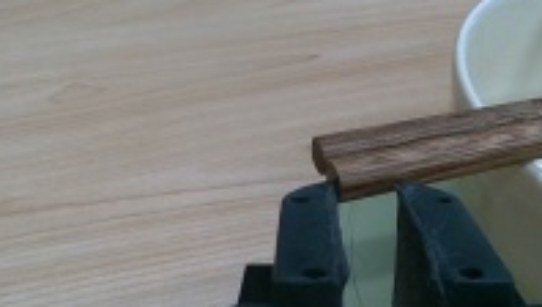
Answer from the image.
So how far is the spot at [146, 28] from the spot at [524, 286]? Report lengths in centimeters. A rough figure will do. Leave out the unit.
21
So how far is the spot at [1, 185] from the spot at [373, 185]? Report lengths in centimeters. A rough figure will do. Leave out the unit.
15
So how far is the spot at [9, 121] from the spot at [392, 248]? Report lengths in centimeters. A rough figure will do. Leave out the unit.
15
